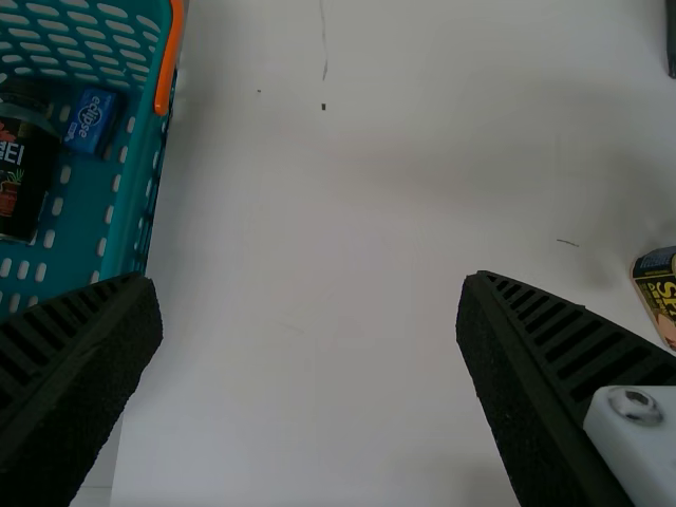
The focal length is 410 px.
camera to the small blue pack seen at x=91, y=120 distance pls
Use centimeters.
44.1
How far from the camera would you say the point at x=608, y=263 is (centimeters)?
38.6
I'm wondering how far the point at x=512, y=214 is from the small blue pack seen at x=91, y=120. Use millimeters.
446
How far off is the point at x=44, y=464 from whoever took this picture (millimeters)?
69
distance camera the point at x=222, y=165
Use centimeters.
35.1
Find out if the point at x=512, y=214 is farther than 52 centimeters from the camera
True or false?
false
